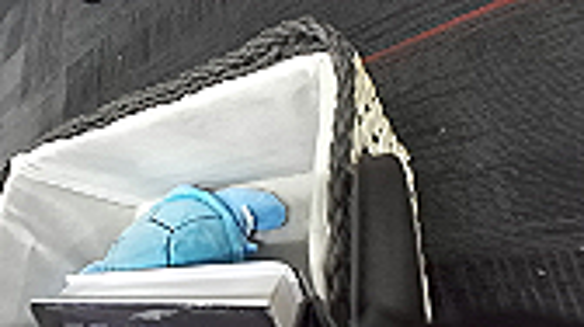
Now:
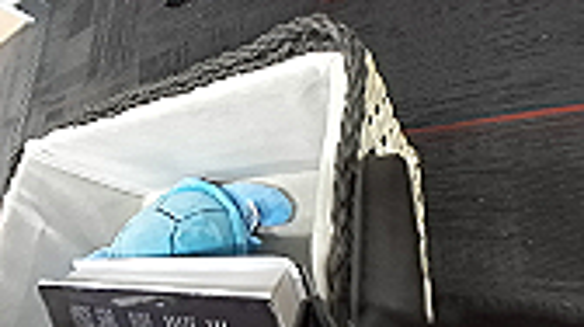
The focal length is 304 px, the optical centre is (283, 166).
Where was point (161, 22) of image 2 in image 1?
[84, 21]
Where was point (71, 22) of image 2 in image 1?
[5, 47]
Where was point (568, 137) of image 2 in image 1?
[542, 21]
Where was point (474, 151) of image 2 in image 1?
[425, 70]
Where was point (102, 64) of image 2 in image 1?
[33, 81]
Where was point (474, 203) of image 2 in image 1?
[435, 136]
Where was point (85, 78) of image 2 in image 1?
[19, 99]
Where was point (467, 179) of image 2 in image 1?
[422, 107]
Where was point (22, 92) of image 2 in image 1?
out of view
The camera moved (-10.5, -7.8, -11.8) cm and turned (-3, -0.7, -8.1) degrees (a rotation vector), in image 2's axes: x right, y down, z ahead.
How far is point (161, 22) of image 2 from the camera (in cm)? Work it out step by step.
In image 1: (84, 21)
Lens distortion: small
With the camera's turn undone = (84, 21) rotated by (3, 0.7, 8.1) degrees = (107, -25)
Disparity in x = 107 - 161 = -54 px
Pixels from centre = 107 - 283 = -176 px
Depth = (focal length · move right - pixels from centre · move ahead) / disparity = (304 · (-10.5) - (-176) · (-11.8)) / (-54) = (-3192 - 2076.8) / (-54) = -5268.8 / (-54) = 97.6 cm
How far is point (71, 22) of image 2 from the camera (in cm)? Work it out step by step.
In image 1: (5, 47)
Lens distortion: small
With the camera's turn undone = (5, 47) rotated by (3, 0.7, 8.1) degrees = (26, -9)
Disparity in x = 26 - 71 = -45 px
Pixels from centre = 26 - 283 = -257 px
Depth = (focal length · move right - pixels from centre · move ahead) / disparity = (304 · (-10.5) - (-257) · (-11.8)) / (-45) = (-3192 - 3032.6) / (-45) = -6224.6 / (-45) = 138.3 cm
